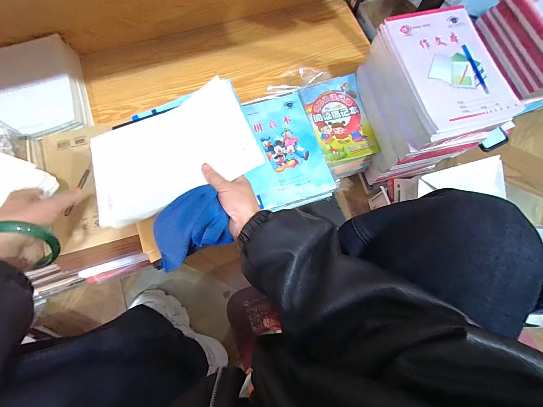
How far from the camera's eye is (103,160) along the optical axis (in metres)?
0.44

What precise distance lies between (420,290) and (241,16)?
0.86m

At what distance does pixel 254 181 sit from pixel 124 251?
0.935ft

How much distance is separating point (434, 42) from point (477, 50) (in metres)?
0.08

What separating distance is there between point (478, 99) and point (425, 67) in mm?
109

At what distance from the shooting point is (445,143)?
1.678 feet

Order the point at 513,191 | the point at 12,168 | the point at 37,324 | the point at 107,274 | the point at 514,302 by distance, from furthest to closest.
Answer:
the point at 513,191
the point at 37,324
the point at 107,274
the point at 12,168
the point at 514,302

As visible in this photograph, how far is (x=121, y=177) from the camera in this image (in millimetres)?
426

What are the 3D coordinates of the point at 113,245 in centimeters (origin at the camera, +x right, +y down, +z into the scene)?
(-29.4, 7.8, 48.9)

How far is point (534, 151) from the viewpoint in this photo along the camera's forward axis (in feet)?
2.62

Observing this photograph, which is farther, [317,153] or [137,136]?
[317,153]

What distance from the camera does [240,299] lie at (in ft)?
2.17

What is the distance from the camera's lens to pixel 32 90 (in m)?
0.59

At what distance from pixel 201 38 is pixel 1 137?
516 mm

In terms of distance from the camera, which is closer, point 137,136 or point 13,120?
point 137,136

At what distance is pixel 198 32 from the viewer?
0.73 metres

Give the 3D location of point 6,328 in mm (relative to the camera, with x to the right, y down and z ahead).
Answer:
(-221, 104, 219)

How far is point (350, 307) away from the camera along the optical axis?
26.9 cm

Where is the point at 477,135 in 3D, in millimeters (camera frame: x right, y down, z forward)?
(402, -133, 514)

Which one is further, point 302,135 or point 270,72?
point 270,72

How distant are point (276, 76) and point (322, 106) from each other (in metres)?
0.15

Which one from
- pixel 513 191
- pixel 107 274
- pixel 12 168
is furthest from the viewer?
pixel 513 191

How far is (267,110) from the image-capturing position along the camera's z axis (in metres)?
0.61
